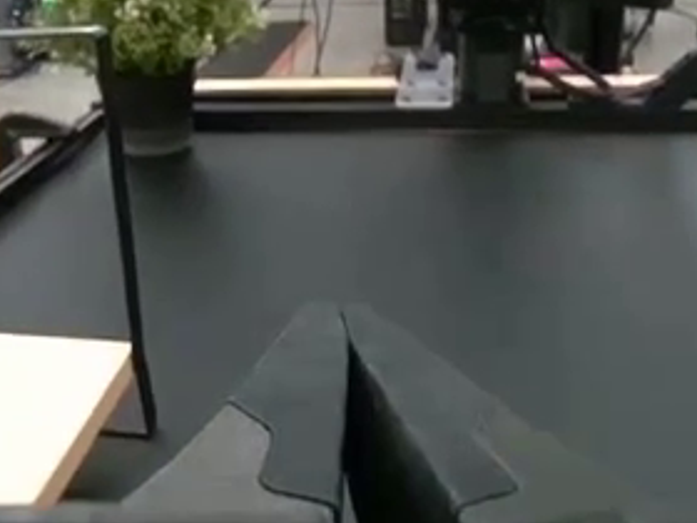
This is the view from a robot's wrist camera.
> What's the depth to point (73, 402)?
31.2 cm.
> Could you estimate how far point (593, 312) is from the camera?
44.5 cm.
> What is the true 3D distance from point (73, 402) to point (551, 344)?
23.5 cm.
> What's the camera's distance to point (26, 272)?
50.3 cm.
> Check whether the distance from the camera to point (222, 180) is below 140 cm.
Yes.
